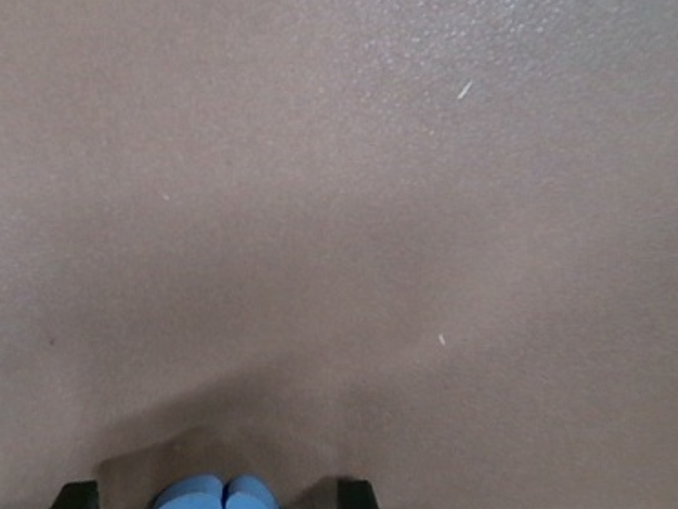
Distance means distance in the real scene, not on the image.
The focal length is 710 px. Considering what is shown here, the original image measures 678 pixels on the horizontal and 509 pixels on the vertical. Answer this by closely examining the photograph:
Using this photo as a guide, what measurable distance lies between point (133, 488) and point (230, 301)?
0.159 ft

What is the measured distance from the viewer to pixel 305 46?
5.74 inches

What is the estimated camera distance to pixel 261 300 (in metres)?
0.15

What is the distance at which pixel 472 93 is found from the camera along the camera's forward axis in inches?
5.90

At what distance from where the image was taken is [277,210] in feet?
0.49

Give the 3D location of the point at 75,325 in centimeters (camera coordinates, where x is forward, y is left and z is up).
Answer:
(15.0, 5.8, -1.6)

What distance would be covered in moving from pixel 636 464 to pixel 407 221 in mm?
75

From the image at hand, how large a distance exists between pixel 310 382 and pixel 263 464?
0.02 metres

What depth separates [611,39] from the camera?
0.494 feet

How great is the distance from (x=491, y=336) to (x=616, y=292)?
0.093 ft

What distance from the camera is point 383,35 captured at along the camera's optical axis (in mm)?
147

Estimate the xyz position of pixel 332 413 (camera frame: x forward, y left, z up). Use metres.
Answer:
(0.157, 0.002, -0.035)

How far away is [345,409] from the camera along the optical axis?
157 millimetres

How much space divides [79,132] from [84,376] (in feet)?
0.17

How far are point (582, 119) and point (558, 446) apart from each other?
0.07m

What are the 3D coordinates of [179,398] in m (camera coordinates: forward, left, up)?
(0.154, 0.035, -0.032)

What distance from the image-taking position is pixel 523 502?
16.3 centimetres

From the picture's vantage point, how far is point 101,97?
0.471ft
